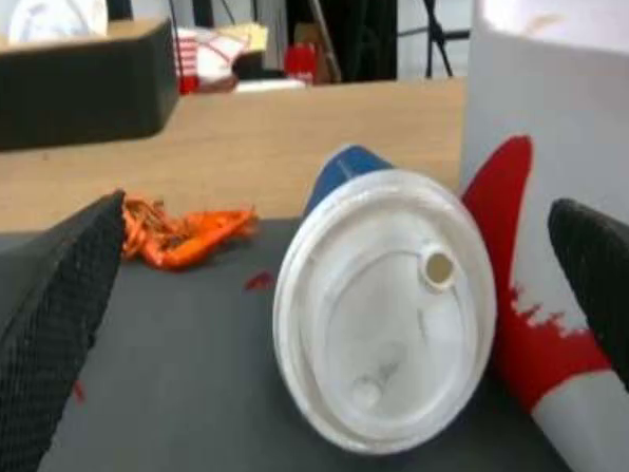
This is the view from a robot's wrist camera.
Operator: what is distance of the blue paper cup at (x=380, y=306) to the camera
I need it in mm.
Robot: 212
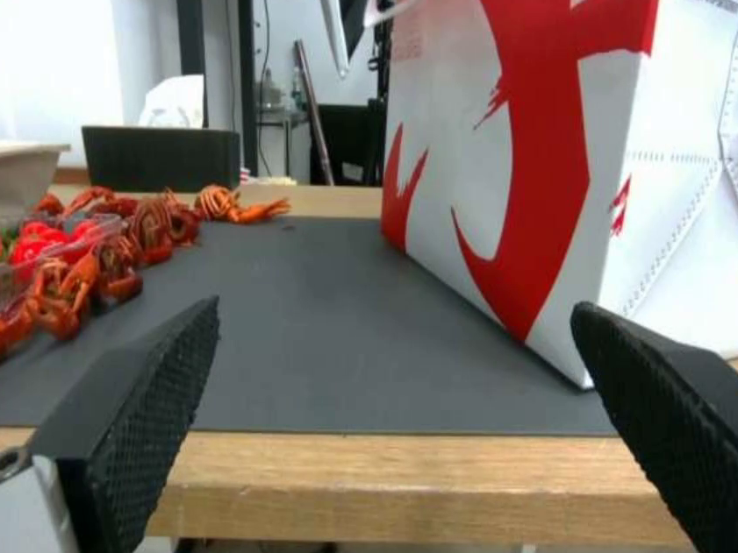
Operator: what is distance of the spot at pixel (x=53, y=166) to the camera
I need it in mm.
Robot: 500
